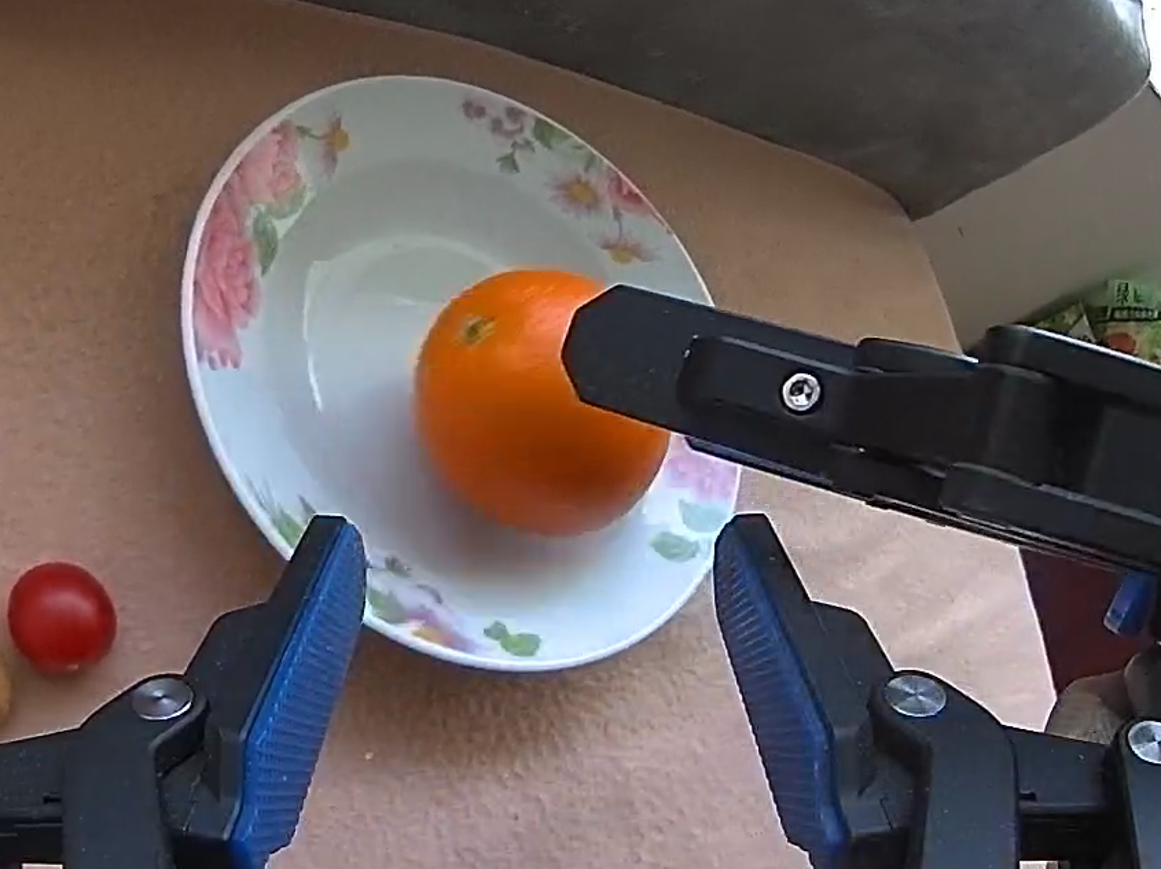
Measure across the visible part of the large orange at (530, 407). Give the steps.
Physical size ~ 6.4 cm
Endpoints: (476, 285), (585, 530)
Size in pixels = sqrt((585 - 476)**2 + (530 - 285)**2) = 268 px
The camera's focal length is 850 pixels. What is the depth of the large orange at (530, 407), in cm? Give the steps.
Depth = focal length * physical size / size in pixels = 850 * 6.4 / 268 = 20.3 cm
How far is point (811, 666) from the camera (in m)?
0.082
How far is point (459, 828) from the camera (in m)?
0.191
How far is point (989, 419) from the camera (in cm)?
7.7
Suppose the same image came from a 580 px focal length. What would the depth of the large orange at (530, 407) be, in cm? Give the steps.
Depth = focal length * physical size / size in pixels = 580 * 6.4 / 268 = 13.9 cm
